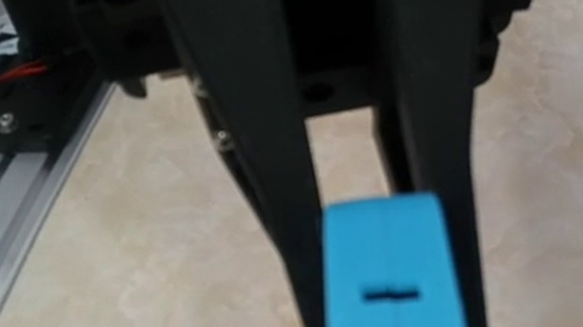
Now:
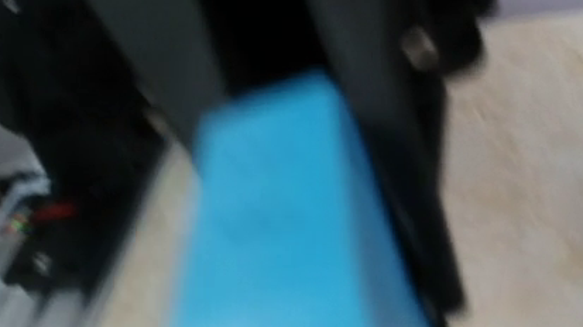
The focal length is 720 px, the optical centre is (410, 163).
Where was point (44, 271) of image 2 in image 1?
[7, 131]
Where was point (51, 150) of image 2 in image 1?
[23, 3]
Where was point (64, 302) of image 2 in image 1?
[26, 164]
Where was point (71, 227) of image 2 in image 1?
[40, 87]
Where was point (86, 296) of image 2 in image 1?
[51, 160]
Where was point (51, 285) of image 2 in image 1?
[14, 148]
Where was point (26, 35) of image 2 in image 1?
out of view
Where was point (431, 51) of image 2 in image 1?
moved
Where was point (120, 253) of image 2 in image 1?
[90, 115]
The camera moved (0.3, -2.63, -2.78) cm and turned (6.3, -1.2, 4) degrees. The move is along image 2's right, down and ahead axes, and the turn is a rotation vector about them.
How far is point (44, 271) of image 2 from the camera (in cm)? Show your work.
In image 1: (7, 131)
Lens distortion: too large to triangulate
Estimated depth ≈ 40.0 cm
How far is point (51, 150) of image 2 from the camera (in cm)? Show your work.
In image 1: (23, 3)
Lens distortion: too large to triangulate
Estimated depth ≈ 42.8 cm
